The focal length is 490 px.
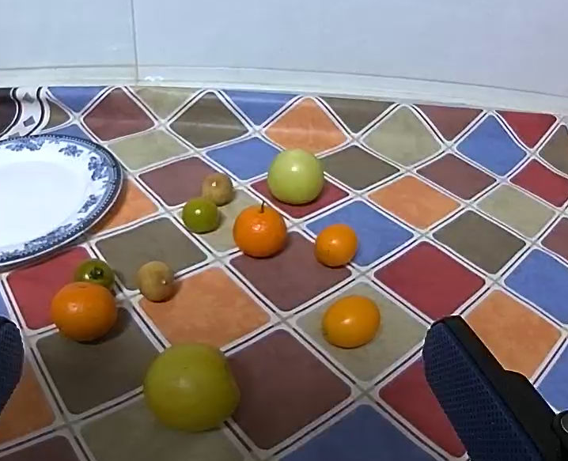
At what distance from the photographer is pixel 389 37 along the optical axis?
51.7cm

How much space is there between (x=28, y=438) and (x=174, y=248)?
0.190 meters

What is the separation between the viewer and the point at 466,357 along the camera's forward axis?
0.095 metres

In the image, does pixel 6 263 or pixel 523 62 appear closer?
pixel 6 263

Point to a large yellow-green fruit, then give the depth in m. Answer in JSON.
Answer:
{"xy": [191, 387], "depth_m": 0.237}

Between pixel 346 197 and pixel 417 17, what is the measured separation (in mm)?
232

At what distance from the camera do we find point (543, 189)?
1.577 ft

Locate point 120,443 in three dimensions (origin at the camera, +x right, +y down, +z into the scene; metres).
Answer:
(-0.086, 0.121, 0.243)

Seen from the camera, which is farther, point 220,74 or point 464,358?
point 220,74

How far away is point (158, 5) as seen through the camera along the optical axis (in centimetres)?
49.3

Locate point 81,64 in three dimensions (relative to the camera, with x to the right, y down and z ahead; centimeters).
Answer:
(-24.6, -20.1, 53.5)

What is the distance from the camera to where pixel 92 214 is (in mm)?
383

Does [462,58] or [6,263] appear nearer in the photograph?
[6,263]

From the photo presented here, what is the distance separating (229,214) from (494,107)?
13.98 inches

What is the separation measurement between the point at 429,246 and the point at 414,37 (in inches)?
10.17

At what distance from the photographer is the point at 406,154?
0.524m

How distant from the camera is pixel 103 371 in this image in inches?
11.05

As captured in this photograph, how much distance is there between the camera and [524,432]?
7.3cm
